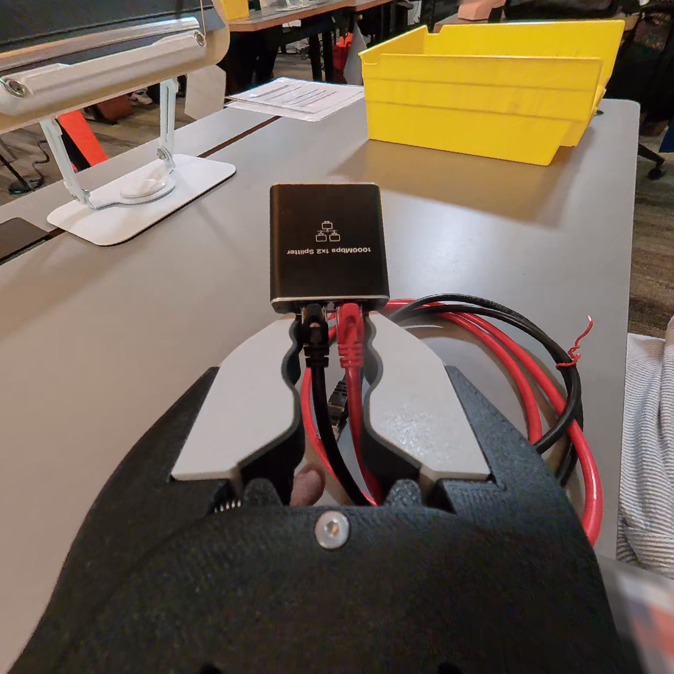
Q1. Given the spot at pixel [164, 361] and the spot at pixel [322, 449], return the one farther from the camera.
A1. spot at pixel [164, 361]

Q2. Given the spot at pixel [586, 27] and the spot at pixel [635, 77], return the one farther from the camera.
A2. spot at pixel [635, 77]

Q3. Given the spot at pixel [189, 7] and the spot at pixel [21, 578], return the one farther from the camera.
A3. spot at pixel [189, 7]

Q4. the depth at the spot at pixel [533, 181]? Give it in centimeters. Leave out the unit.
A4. 34.5

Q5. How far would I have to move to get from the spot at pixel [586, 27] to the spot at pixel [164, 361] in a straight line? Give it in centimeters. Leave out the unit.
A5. 67.0

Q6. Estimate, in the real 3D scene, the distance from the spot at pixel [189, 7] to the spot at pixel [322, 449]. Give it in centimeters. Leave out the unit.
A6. 47.5

